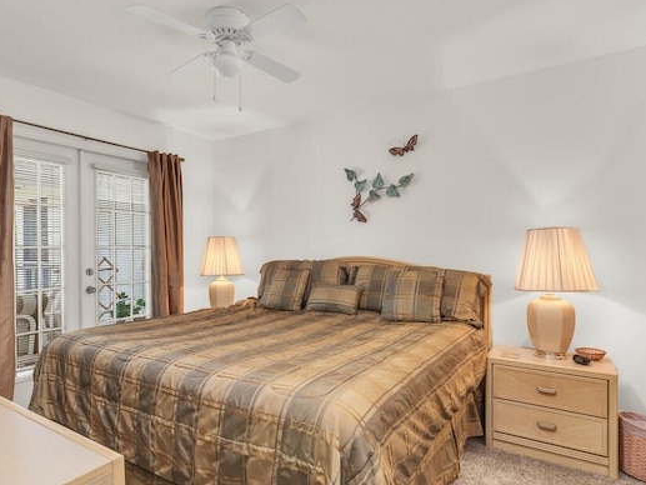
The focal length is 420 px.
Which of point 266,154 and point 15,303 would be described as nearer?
point 15,303

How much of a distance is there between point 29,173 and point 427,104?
3089 mm

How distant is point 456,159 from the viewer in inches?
129

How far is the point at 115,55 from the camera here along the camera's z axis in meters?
2.61

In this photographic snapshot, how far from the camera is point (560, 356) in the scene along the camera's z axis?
257cm

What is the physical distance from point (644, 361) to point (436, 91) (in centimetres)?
227

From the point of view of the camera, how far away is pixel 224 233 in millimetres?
4485

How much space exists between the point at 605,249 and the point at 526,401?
1.10m

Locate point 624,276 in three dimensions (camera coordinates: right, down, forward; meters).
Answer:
(1.84, 0.21, 2.72)

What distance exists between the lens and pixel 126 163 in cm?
375

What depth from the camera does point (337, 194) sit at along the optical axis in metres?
3.79

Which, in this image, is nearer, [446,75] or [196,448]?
[196,448]

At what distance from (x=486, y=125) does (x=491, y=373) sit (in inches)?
68.5

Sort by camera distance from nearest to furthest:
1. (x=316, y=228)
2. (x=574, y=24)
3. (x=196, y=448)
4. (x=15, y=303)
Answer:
1. (x=196, y=448)
2. (x=574, y=24)
3. (x=15, y=303)
4. (x=316, y=228)

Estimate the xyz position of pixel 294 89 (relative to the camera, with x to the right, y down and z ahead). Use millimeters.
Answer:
(-227, -1162, 3238)

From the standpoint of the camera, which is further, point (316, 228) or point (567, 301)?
point (316, 228)

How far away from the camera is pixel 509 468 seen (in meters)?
2.32

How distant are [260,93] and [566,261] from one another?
239 centimetres

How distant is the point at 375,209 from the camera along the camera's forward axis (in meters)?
3.59

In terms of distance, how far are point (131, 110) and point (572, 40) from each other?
10.8 feet

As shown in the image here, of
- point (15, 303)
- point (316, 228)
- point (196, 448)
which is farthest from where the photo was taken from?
point (316, 228)

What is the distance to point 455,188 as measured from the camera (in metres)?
3.27

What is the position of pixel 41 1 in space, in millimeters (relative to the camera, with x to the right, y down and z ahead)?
(-1397, -1193, 2037)
